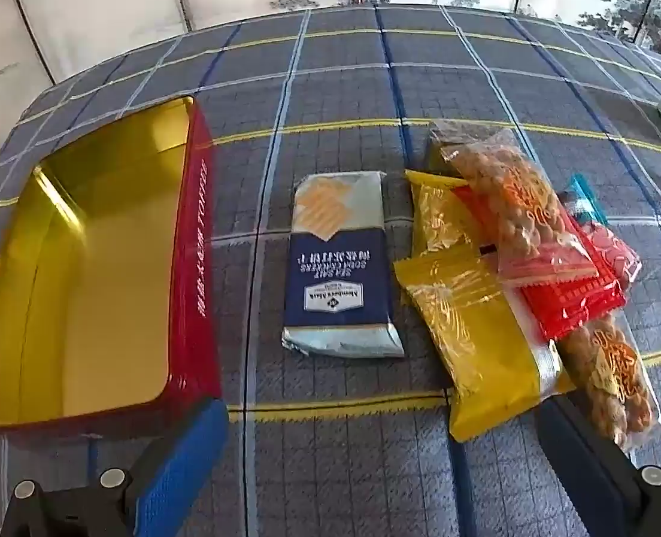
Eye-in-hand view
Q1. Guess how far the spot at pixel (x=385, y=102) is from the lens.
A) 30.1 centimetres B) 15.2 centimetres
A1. A) 30.1 centimetres

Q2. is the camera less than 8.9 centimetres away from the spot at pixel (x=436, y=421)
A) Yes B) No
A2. B) No

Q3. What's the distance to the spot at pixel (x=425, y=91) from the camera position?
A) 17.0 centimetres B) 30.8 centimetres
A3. B) 30.8 centimetres

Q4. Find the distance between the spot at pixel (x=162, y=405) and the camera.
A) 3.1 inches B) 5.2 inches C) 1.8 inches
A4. B) 5.2 inches

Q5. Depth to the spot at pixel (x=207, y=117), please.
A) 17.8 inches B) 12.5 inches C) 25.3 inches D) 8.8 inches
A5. B) 12.5 inches

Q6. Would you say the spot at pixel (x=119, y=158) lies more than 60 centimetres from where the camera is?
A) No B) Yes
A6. A) No

